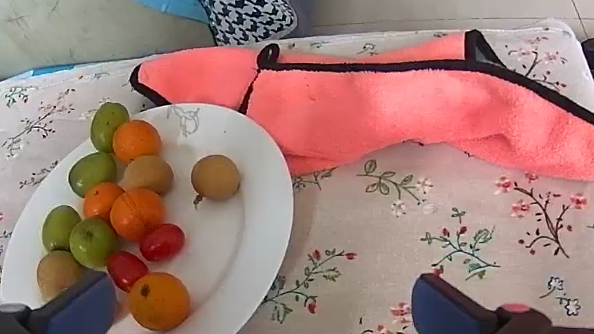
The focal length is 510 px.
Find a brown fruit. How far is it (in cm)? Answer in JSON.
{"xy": [149, 172], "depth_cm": 30.9}
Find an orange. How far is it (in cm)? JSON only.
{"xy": [157, 297], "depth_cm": 24.6}
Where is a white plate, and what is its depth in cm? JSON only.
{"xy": [229, 259], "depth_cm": 27.5}
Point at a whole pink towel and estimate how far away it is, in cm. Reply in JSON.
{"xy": [329, 113], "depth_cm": 30.3}
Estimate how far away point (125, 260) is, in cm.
27.8
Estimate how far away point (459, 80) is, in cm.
26.4
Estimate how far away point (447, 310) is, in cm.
10.5
